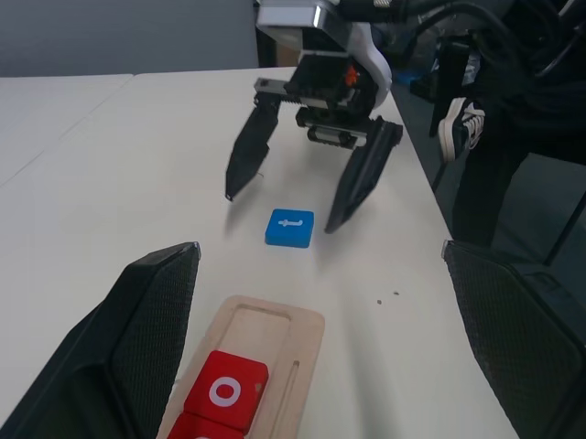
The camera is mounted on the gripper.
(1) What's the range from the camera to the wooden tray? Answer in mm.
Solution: 195 millimetres from the camera.
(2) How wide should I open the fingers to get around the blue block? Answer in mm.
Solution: Close to 32 millimetres.
